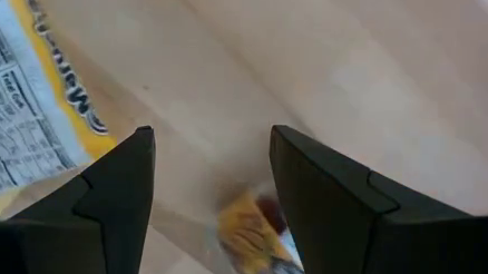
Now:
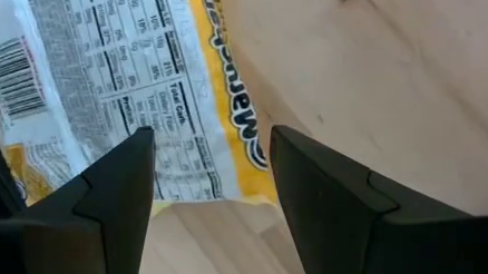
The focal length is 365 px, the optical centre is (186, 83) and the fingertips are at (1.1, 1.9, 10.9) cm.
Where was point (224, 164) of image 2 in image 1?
[68, 139]
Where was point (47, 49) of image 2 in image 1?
out of view
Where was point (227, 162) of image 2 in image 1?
[71, 136]
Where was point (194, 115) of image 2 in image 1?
[31, 99]
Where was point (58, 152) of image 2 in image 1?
out of view
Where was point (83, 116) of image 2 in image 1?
out of view
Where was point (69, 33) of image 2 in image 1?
out of view
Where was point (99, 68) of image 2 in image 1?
out of view
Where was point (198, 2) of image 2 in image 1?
out of view
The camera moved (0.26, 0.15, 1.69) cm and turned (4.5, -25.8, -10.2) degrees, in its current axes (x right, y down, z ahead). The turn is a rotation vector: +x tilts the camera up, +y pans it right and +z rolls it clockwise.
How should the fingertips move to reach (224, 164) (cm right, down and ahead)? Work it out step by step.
In image 1: (68, 139)
Lens distortion: small
Corrected for the turn = (68, 139) rotated by (-4.5, 25.8, 10.2) degrees = (225, 159)
Shift in y = 159 - 164 = -5 px, too small to triangulate
Estimated depth ≈ 12.5 cm
Right of the camera = (x - centre x) × depth / focal length = (224 - 186) × 12.5 / 365 = 1.3 cm
Down from the camera = (y - centre y) × depth / focal length = (164 - 83) × 12.5 / 365 = 2.8 cm
Offset = (right, down, depth) - fingertips = (1.3, 2.8, 12.5) - (1.1, 1.9, 10.9) = (0.2, 0.9, 1.6) cm
Between the fingers? maybe
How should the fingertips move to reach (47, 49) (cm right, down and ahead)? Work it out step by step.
In image 1: out of view, so can't triangulate
Estimated depth ≈ 13.0 cm
Right of the camera = (x - centre x) × depth / focal length = (47 - 186) × 13.0 / 365 = -5.0 cm
Down from the camera = (y - centre y) × depth / focal length = (49 - 83) × 13.0 / 365 = -1.2 cm
Offset = (right, down, depth) - fingertips = (-5.0, -1.2, 13.0) - (1.1, 1.9, 10.9) = (-6.1, -3.1, 2.1) cm
Between the fingers? no
